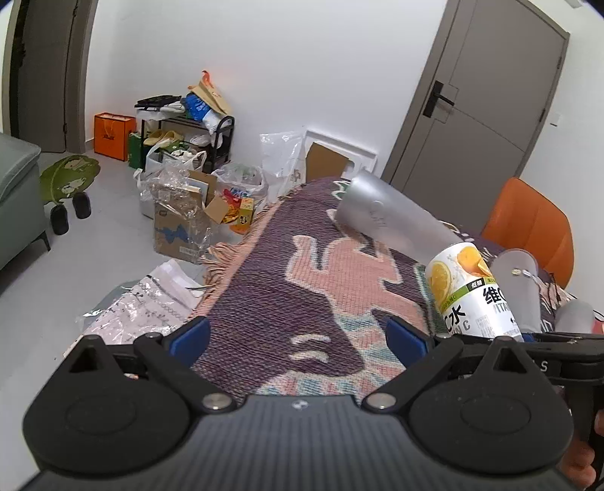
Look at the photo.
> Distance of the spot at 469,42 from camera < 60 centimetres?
nope
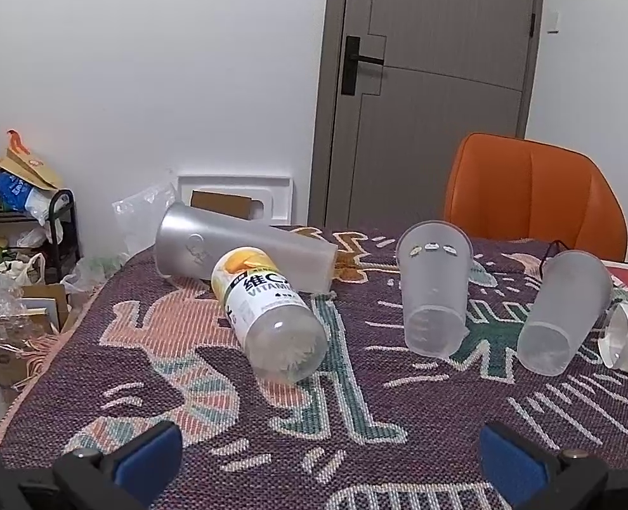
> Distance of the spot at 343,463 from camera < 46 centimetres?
yep
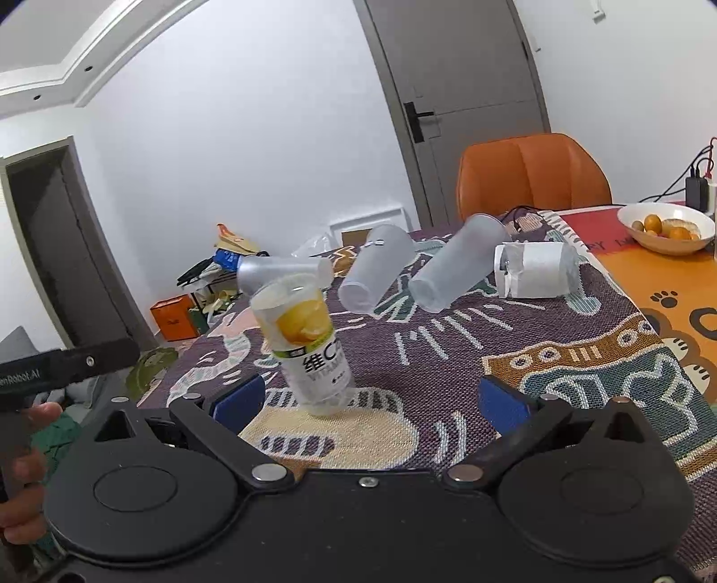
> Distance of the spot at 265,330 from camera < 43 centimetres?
yep
